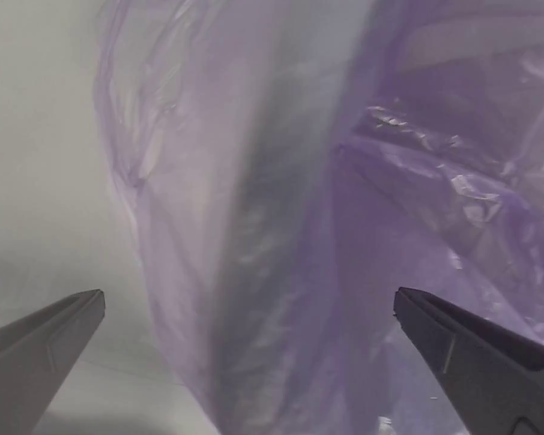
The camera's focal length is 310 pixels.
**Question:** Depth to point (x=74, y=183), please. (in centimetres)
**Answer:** 23.2 centimetres

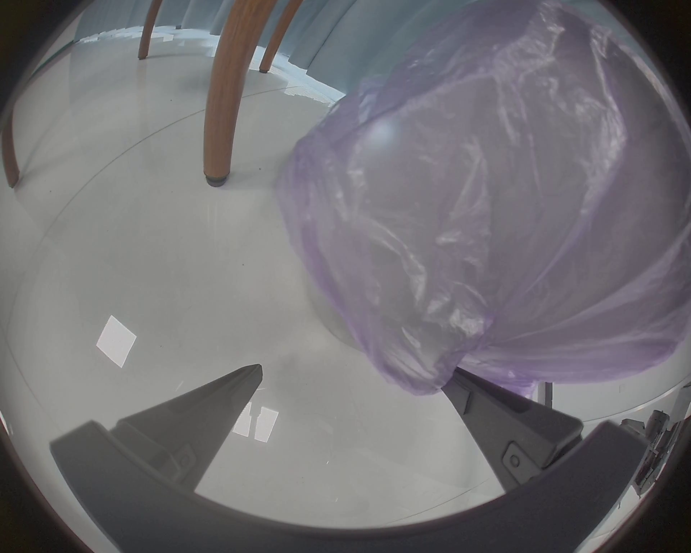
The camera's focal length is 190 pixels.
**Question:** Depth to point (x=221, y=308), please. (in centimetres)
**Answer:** 13.3 centimetres

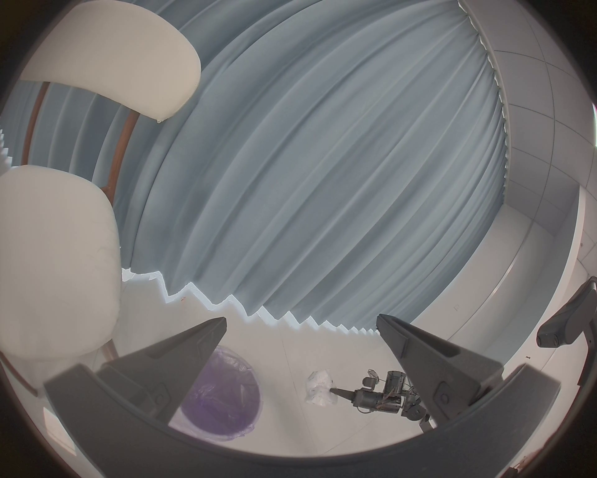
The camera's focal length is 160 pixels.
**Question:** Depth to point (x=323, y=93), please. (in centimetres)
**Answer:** 42.3 centimetres

